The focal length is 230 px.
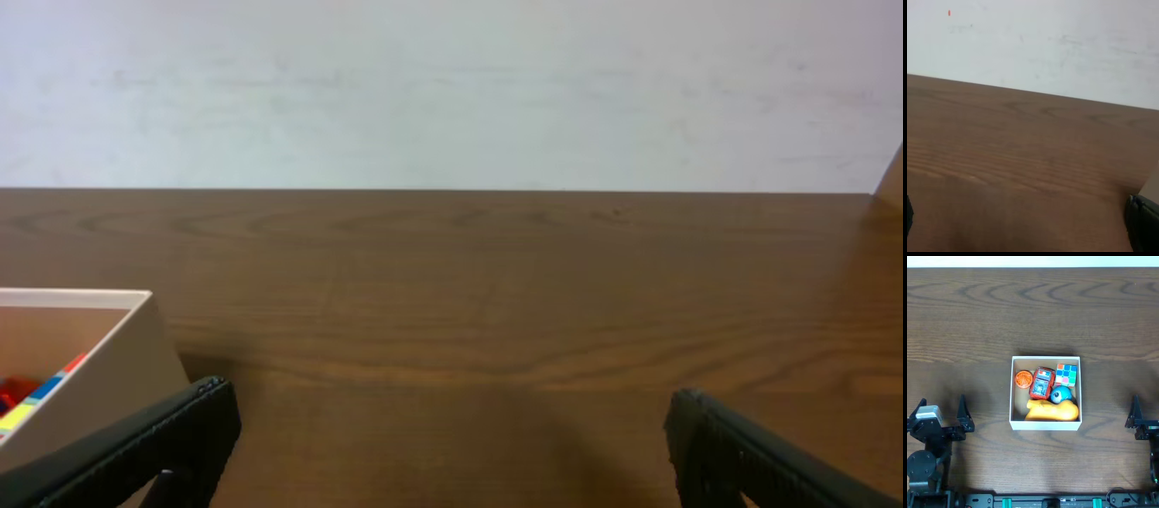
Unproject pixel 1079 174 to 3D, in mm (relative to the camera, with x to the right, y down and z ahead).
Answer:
(73, 78, 369)

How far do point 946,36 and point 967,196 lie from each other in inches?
16.43

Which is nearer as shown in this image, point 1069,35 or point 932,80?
point 1069,35

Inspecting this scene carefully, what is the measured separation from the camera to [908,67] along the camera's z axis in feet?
1.899

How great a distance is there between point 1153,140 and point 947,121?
0.427 m

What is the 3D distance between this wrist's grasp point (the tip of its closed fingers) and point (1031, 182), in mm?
246

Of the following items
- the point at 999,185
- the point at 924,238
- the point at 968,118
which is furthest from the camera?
the point at 968,118

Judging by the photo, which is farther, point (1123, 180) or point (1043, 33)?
point (1043, 33)

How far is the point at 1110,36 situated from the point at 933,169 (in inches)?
18.73

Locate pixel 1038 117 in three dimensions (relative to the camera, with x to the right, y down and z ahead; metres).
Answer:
(0.010, -0.019, 0.503)

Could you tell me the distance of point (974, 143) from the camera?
1.274 feet

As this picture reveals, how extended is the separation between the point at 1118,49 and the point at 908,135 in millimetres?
496

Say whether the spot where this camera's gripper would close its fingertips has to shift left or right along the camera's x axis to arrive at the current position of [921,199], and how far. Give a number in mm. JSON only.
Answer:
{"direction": "left", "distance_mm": 132}

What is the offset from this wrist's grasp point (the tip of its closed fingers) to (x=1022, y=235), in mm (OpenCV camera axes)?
(-5, 93, 166)

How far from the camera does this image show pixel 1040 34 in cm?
53.6

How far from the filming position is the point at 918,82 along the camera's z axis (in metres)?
0.554

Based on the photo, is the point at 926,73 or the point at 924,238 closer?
the point at 924,238

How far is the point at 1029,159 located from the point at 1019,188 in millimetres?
66

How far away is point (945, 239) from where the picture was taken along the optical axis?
239 mm

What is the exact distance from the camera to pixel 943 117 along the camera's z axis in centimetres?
44.0

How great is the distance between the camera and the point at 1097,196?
13.18 inches

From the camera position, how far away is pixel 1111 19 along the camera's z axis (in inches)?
20.46

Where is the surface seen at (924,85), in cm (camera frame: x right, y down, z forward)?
(-27.0, -10.0, 54.4)

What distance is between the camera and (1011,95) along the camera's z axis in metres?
0.570

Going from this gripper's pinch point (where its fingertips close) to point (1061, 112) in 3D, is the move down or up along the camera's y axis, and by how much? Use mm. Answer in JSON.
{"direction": "up", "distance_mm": 66}

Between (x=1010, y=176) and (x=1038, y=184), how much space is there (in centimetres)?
4.4

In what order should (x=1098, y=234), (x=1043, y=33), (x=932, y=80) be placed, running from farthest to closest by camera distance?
1. (x=932, y=80)
2. (x=1043, y=33)
3. (x=1098, y=234)
